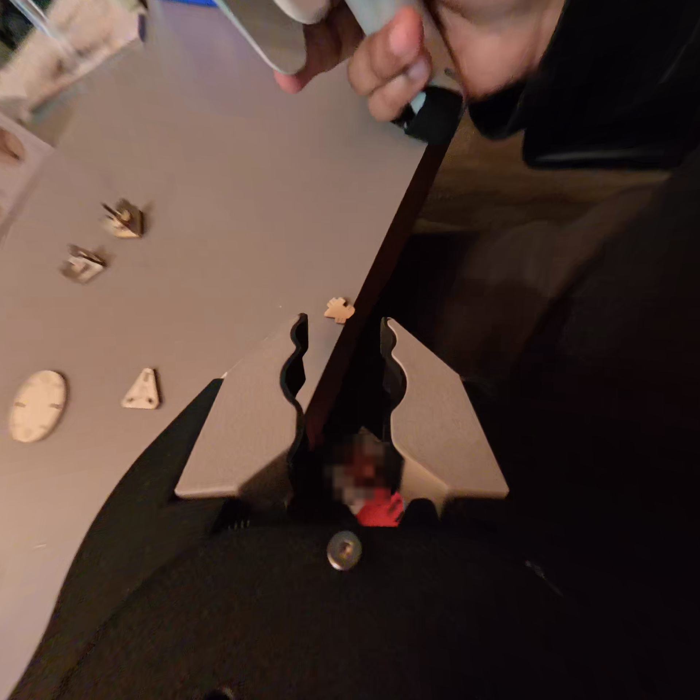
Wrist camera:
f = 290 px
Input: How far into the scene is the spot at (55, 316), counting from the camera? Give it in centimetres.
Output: 25.2 centimetres
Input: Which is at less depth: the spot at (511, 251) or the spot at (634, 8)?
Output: the spot at (634, 8)
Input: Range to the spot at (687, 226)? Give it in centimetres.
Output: 10.9 centimetres
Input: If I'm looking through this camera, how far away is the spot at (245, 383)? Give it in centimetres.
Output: 9.3 centimetres
